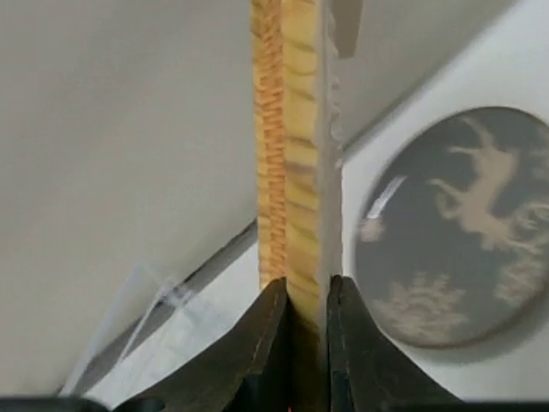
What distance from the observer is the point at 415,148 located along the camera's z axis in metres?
0.571

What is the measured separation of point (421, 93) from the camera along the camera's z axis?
2.048ft

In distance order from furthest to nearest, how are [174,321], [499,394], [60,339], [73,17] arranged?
[60,339] > [174,321] > [73,17] > [499,394]

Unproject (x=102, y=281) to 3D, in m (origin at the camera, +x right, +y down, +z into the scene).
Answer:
(-0.227, 0.101, 0.828)

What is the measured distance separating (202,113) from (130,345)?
1.168 ft

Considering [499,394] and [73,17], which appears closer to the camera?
[499,394]

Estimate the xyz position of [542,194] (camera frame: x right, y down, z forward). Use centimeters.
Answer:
(20.9, -0.9, 45.3)

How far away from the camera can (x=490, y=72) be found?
1.844 ft

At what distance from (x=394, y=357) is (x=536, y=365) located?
1.186 feet

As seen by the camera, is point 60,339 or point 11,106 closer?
point 11,106

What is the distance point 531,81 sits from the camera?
51.9 centimetres

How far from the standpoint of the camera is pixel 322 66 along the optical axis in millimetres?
123

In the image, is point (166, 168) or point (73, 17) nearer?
point (73, 17)

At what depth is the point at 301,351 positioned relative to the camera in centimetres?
13.0

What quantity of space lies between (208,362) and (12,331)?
87.7 centimetres

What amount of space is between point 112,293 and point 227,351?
788mm

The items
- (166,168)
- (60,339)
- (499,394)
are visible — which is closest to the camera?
(499,394)

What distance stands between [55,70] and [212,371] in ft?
1.858

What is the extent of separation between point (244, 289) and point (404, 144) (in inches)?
9.96

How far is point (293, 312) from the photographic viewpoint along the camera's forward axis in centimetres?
13.1

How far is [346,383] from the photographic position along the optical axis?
0.272 ft

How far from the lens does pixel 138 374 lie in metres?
0.792

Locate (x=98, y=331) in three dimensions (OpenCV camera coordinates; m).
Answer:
(-0.255, 0.184, 0.902)
